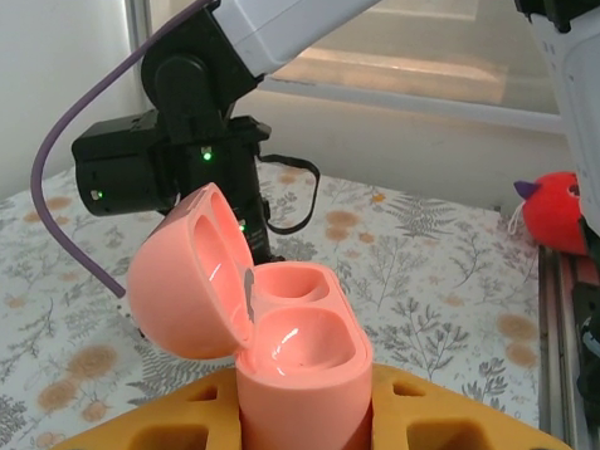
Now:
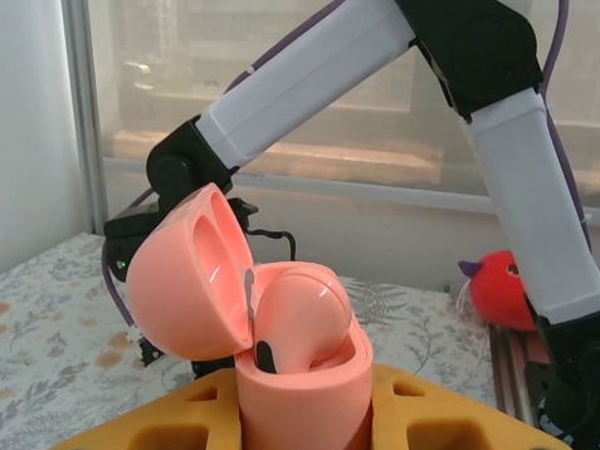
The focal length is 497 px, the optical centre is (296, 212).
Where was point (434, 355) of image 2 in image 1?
[479, 269]
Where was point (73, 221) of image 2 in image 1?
hidden
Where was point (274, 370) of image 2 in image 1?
moved
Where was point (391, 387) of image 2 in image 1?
on the gripper
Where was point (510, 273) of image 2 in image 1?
[571, 194]
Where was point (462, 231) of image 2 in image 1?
[520, 151]
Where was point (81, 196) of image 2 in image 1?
[133, 100]
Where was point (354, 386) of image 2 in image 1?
on the gripper
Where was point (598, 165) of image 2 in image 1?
out of view
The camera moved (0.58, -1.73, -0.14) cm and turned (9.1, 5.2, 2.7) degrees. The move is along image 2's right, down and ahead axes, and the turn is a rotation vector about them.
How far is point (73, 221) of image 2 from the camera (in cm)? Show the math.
Same point in image 1: hidden, so can't triangulate
Depth ≈ 92.7 cm
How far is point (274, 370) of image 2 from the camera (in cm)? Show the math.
Same point in image 1: it moved, so can't triangulate
Depth ≈ 7.1 cm
